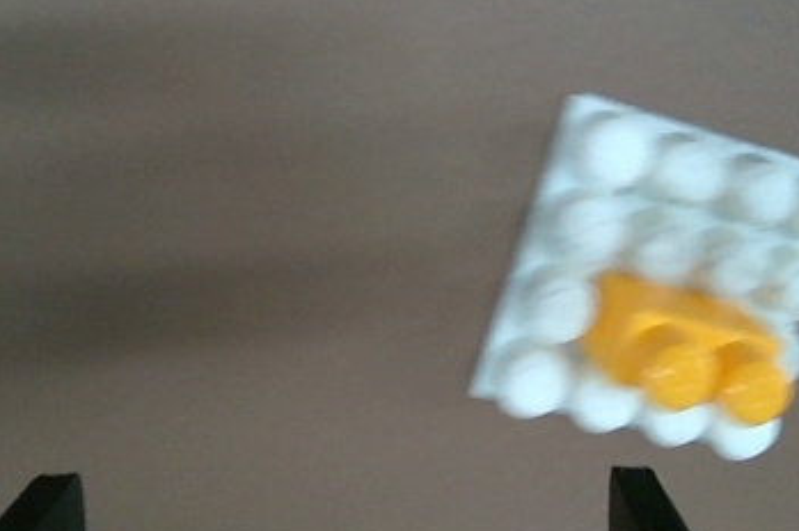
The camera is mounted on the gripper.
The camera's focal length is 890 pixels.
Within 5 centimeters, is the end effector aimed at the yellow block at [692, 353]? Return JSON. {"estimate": false}
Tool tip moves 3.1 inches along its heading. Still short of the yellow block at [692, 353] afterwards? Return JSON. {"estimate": true}
